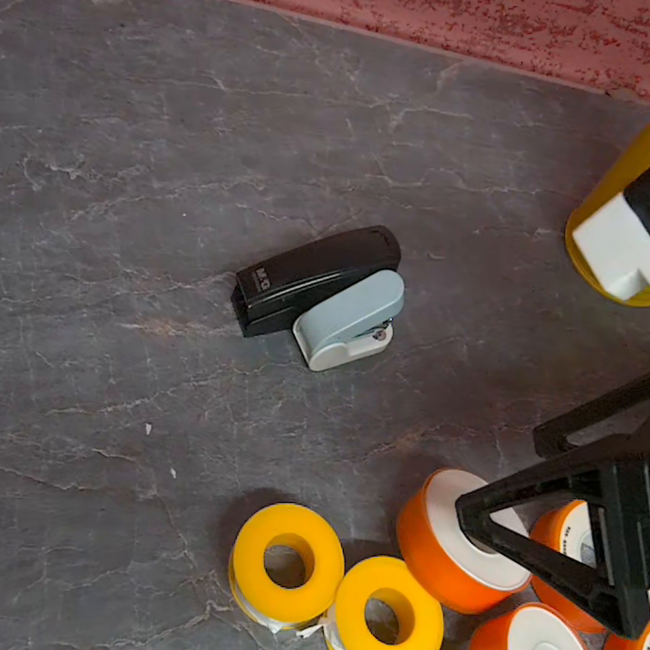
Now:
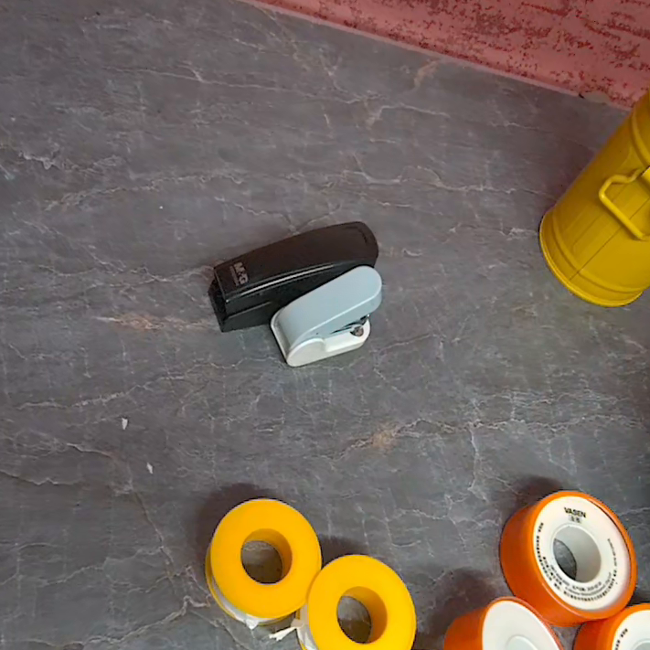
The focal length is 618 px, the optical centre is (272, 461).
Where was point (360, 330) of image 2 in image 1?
[383, 334]
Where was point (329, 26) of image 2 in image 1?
[351, 31]
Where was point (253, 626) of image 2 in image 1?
[276, 631]
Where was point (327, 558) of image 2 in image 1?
[352, 561]
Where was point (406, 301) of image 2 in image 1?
[429, 304]
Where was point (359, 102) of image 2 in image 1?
[381, 106]
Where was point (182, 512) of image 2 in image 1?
[205, 516]
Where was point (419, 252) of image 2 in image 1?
[441, 255]
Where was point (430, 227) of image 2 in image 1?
[453, 229]
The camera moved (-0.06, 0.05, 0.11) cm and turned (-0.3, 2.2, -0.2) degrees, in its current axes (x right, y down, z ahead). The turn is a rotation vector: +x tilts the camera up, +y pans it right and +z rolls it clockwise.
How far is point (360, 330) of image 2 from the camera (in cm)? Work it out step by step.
In image 1: (383, 334)
Lens distortion: small, but non-square pixels can throw off triangulation
Depth by eye ≈ 39.7 cm
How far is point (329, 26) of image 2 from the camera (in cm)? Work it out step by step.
In image 1: (351, 31)
Lens distortion: small, but non-square pixels can throw off triangulation
Depth by eye ≈ 51.1 cm
